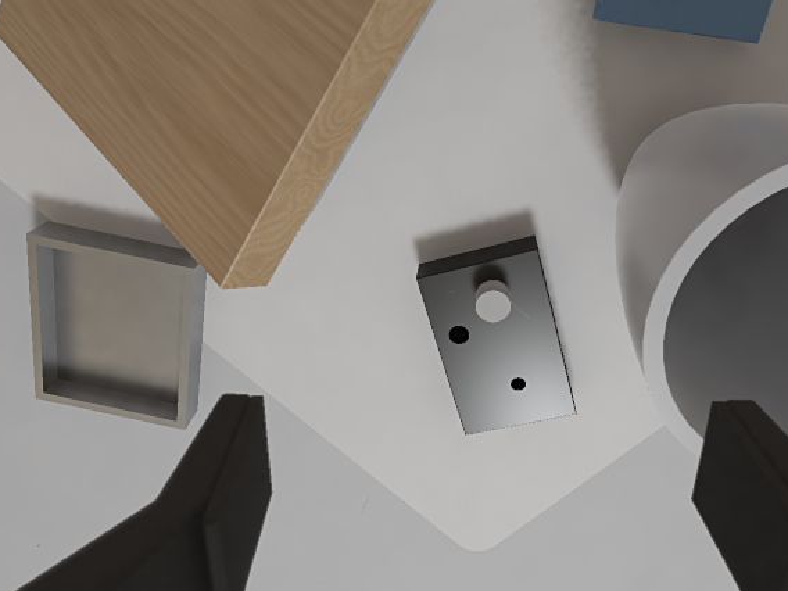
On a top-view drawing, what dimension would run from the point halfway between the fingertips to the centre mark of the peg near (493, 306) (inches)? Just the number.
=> 2.2
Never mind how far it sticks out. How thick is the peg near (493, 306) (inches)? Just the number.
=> 0.5
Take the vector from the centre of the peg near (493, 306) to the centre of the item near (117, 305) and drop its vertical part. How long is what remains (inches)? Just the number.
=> 6.4
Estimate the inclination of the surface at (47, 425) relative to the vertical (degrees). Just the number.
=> 90
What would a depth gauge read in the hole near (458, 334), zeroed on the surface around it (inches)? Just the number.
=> 0.5
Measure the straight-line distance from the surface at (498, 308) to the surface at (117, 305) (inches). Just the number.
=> 6.5
